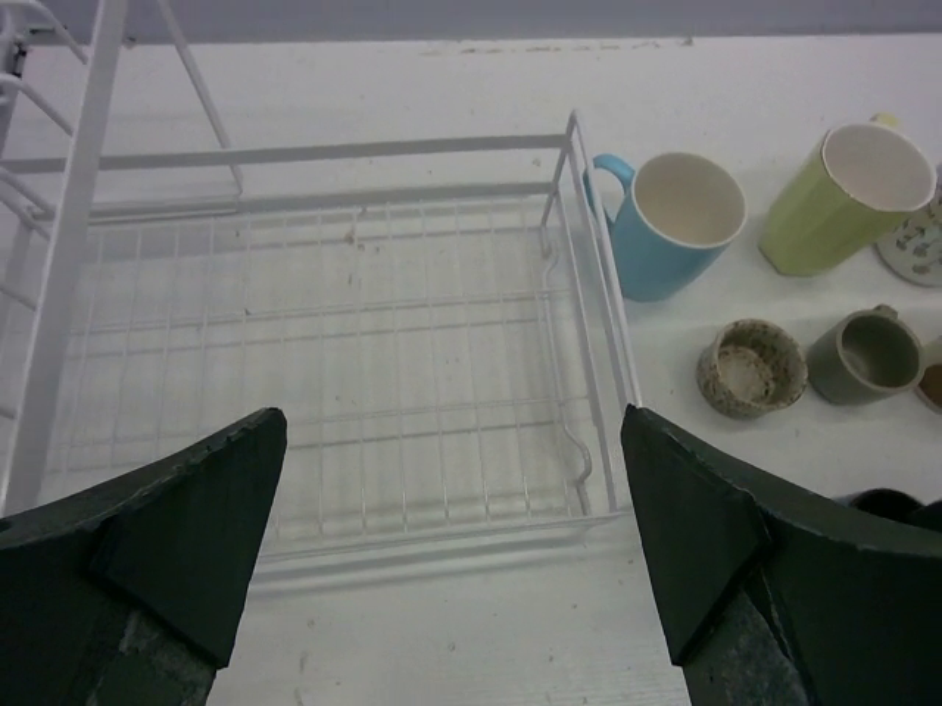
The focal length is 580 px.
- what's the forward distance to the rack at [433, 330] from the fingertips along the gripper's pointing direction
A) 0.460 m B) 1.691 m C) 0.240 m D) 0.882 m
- C
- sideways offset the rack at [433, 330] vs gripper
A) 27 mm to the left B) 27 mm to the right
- A
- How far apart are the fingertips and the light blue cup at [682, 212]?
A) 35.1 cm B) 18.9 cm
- A
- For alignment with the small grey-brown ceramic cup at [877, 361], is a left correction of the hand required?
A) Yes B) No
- B
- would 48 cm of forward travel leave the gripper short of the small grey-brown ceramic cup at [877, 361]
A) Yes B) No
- B
